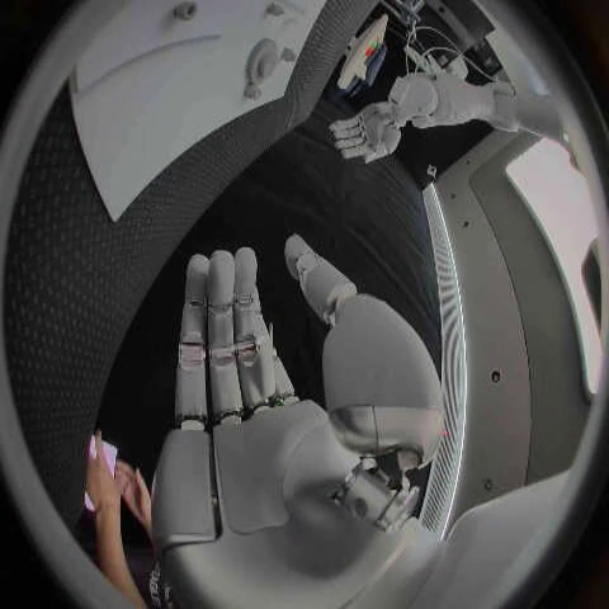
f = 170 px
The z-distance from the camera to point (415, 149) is 1.72 m.
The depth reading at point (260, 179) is 0.74 m.
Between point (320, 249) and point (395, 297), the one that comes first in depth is point (320, 249).
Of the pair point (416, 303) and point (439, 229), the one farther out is point (439, 229).
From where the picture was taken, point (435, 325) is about 1.26 m away.
